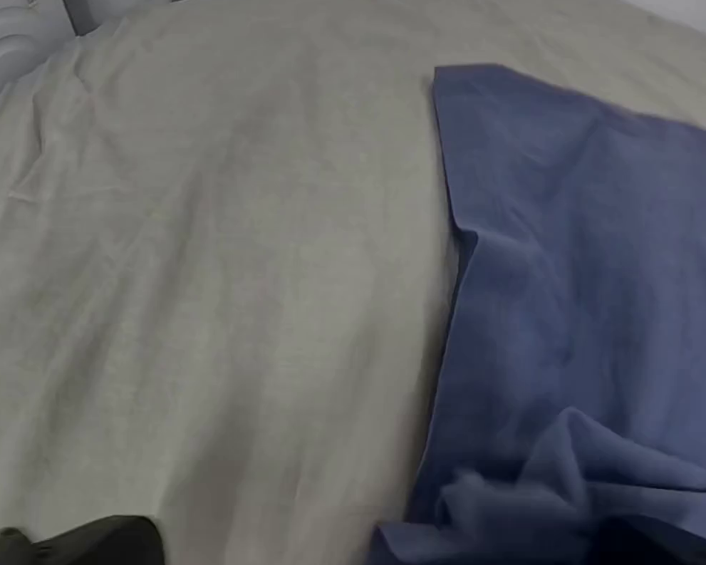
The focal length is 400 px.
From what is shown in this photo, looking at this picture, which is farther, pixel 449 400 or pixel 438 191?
pixel 438 191

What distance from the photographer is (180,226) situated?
195mm

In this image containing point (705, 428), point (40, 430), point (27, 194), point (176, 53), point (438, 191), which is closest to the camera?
point (705, 428)

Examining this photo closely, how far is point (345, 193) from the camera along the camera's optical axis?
19.4 cm

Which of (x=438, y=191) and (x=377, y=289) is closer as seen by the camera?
(x=377, y=289)

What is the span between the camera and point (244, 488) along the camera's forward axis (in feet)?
0.381

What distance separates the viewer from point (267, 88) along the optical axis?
283 mm

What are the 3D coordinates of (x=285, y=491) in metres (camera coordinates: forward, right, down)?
(0.114, -0.022, 0.065)

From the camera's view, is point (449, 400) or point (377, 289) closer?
point (449, 400)

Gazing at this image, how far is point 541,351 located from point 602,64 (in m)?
0.339

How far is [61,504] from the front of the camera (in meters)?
0.113

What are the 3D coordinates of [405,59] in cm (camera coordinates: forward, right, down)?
(29.9, 4.0, -18.2)

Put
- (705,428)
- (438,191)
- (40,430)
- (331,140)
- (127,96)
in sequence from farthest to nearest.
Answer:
(127,96) > (331,140) > (438,191) > (40,430) > (705,428)

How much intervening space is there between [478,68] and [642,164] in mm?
131

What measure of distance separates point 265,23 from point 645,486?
548mm

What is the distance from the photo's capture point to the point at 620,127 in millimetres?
215

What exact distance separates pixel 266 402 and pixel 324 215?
0.090 m

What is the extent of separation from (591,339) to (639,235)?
6.8 cm

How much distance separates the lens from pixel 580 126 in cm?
20.8

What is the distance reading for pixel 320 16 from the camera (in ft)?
1.401

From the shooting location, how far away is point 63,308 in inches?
6.78

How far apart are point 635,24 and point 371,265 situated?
66.8 centimetres

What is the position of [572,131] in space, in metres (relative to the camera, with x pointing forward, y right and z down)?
(0.205, 0.126, -0.091)
